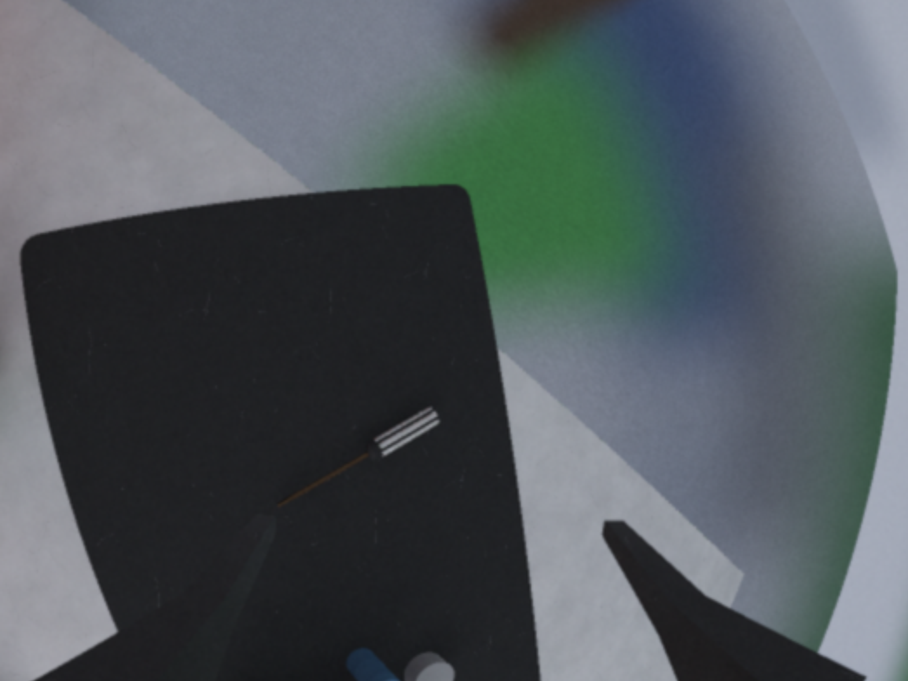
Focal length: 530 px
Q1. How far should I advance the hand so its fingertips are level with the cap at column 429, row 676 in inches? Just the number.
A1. 8.9

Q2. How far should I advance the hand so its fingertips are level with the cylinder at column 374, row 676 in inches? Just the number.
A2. 7.1

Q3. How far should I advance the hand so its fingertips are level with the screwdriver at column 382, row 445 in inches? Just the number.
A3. 9.9

